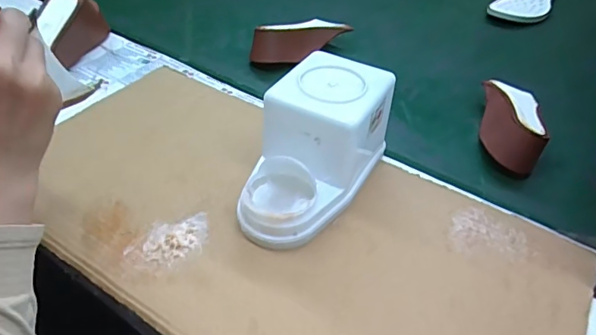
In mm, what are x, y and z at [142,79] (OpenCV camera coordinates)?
(-211, -118, 623)

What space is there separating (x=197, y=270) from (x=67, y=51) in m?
0.40

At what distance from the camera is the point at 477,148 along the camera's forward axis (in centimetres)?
56.6

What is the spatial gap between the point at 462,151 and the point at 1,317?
0.49 meters

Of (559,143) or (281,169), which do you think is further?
(559,143)

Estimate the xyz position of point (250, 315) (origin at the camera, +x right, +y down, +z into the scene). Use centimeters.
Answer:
(-3.8, 11.9, 36.8)

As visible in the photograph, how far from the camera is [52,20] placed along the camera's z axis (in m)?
0.60

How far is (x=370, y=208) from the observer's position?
1.513ft

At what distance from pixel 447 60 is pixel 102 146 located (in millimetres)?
538

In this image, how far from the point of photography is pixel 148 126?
1.800ft

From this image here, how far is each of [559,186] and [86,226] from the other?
1.645 feet

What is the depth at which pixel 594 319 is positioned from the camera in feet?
1.26

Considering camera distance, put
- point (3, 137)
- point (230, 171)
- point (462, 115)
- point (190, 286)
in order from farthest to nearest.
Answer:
point (462, 115) → point (230, 171) → point (190, 286) → point (3, 137)

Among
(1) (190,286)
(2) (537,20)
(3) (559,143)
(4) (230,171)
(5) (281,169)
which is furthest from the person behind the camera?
(2) (537,20)

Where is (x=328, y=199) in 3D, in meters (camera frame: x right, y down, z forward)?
(0.029, 0.030, 0.428)

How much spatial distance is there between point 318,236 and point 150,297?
15.7cm

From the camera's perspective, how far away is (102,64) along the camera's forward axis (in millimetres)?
644

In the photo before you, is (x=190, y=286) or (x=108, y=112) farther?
(x=108, y=112)

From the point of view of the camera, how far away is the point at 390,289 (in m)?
0.39

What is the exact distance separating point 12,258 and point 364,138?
0.29 metres

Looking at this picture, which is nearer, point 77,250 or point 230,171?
point 77,250

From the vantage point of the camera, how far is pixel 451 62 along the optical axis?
0.74 m

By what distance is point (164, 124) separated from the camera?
551mm
